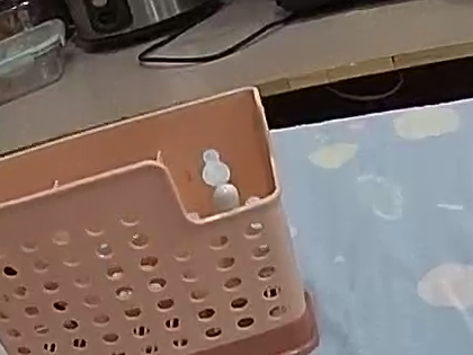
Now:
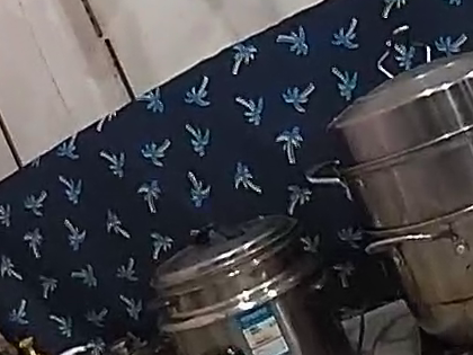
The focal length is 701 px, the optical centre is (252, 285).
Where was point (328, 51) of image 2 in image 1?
out of view
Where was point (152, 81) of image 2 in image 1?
out of view
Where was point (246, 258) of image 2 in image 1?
out of view
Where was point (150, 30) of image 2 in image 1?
out of view
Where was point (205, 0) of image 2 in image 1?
out of view
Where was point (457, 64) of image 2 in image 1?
out of view
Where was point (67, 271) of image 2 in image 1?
out of view
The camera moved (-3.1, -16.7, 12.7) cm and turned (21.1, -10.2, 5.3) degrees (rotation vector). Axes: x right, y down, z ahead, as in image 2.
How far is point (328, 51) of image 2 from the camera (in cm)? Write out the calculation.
Match in image 1: out of view, so can't triangulate
Estimated depth: about 108.1 cm
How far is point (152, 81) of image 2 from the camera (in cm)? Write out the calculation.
Match in image 1: out of view, so can't triangulate
Estimated depth: about 126.8 cm
